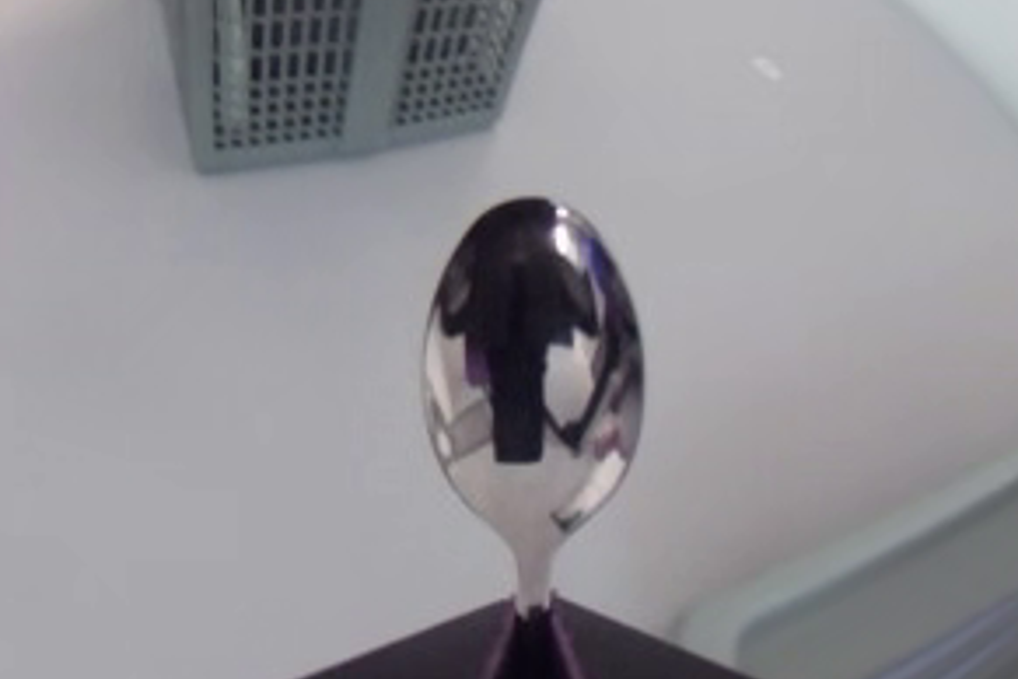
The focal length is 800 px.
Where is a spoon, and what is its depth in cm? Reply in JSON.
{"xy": [529, 362], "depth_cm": 9.1}
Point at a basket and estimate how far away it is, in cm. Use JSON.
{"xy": [344, 12], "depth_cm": 25.8}
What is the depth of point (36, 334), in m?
0.248
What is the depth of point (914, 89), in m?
0.518
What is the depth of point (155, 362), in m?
0.257
